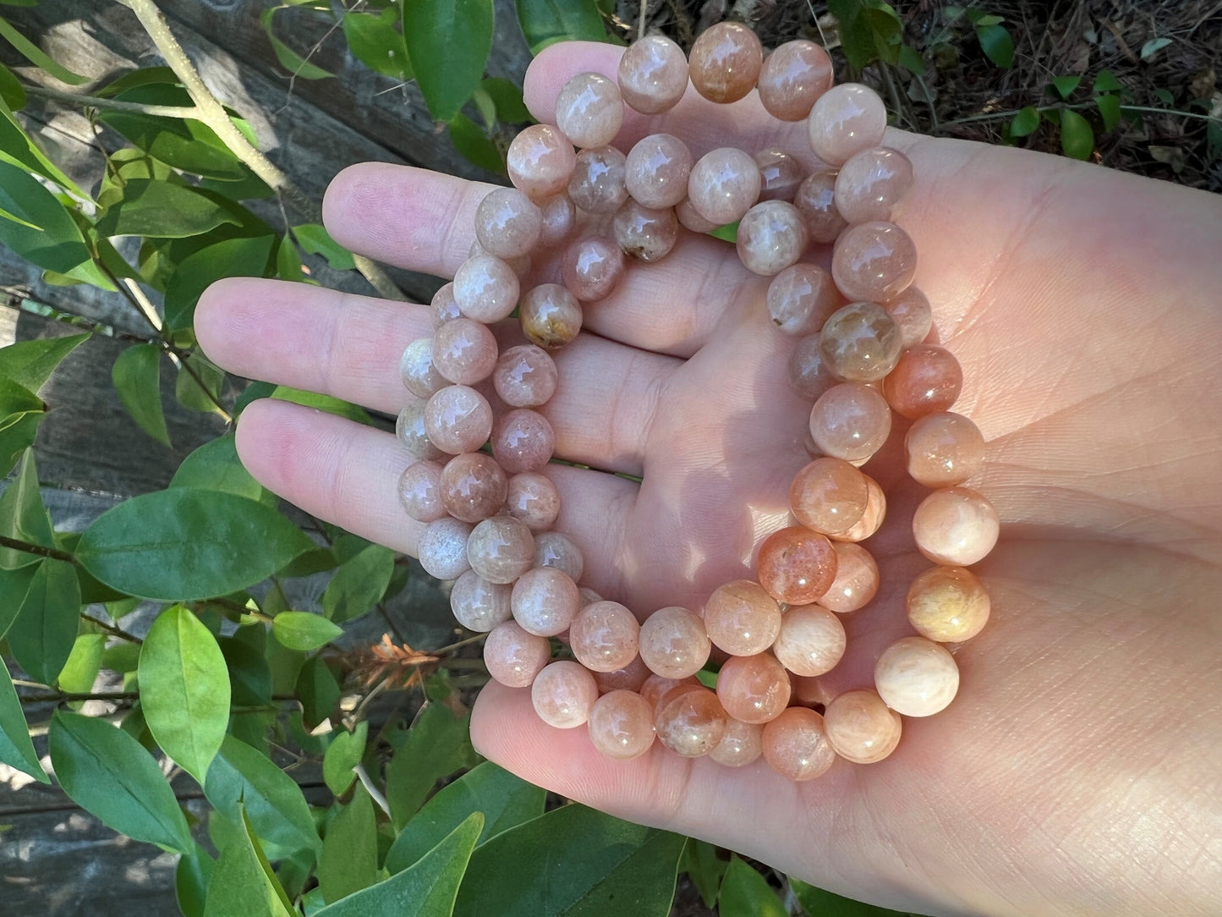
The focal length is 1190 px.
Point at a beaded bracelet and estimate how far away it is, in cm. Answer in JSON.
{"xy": [825, 370], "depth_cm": 14.6}
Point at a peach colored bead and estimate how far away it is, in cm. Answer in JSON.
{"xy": [917, 676], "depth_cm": 13.2}
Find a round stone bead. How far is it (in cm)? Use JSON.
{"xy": [849, 422], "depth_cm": 14.1}
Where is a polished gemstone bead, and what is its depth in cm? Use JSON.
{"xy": [956, 526], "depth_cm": 13.6}
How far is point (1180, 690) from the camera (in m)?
0.124
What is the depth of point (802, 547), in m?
0.141
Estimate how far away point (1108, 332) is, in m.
0.139
